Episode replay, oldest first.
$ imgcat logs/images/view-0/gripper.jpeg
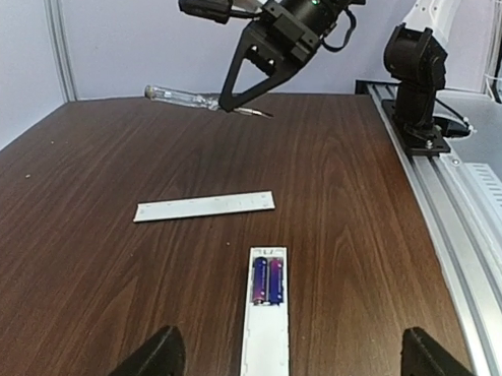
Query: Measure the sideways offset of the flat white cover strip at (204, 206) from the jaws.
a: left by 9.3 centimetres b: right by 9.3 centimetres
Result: a
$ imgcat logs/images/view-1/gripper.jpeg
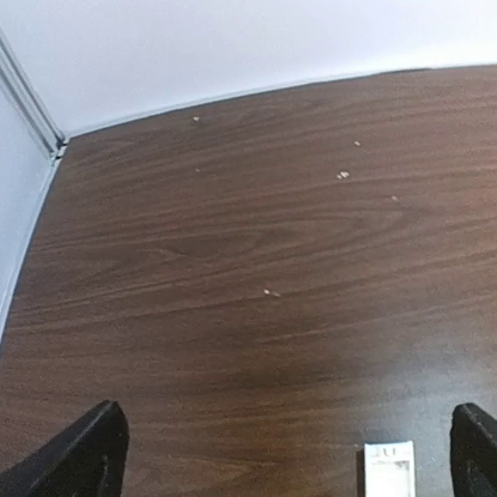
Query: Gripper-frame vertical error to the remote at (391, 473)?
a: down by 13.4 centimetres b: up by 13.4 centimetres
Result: a
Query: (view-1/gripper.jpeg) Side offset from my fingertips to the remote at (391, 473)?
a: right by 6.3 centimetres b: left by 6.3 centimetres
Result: a
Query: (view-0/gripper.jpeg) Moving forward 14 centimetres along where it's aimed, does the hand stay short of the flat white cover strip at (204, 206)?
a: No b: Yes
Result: b
